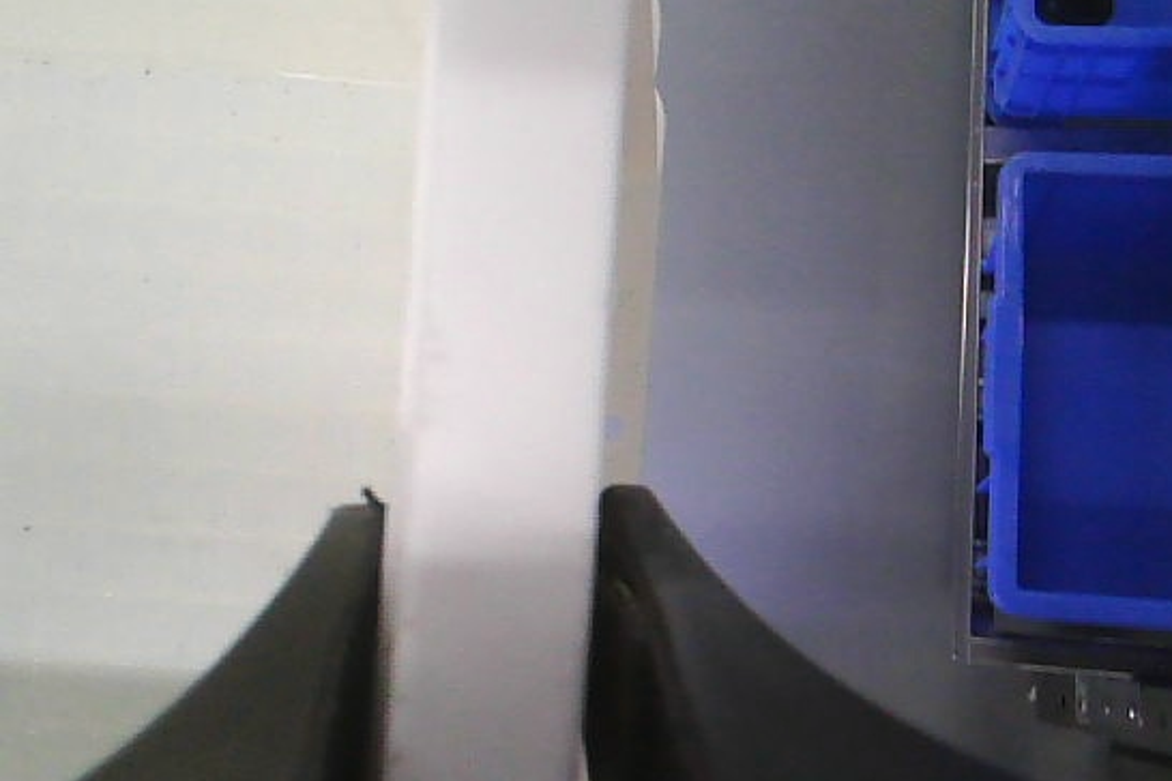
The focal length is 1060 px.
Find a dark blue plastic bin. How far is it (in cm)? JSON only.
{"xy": [1143, 415], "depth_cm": 90.0}
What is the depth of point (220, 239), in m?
0.309
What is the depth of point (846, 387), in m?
0.963
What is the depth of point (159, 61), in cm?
30.9
